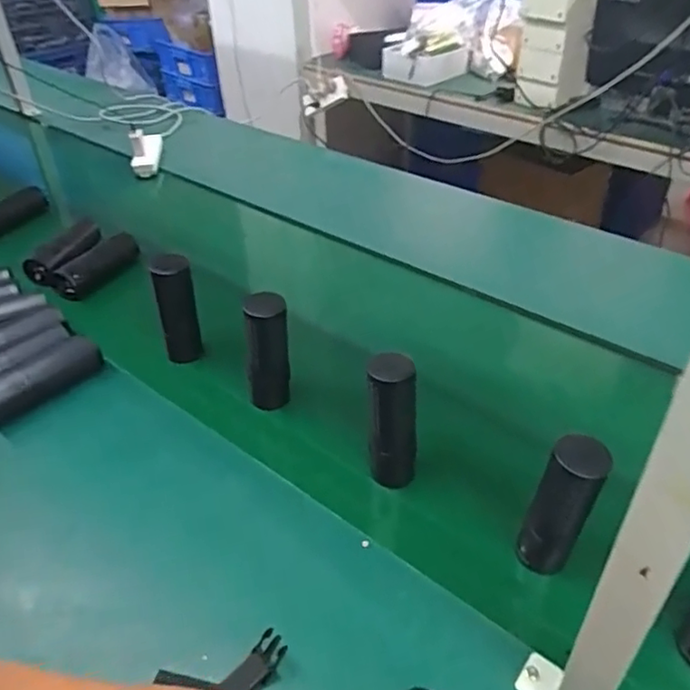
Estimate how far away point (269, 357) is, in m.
0.769
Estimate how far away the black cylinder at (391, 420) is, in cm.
69.0
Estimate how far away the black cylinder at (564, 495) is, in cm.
60.2
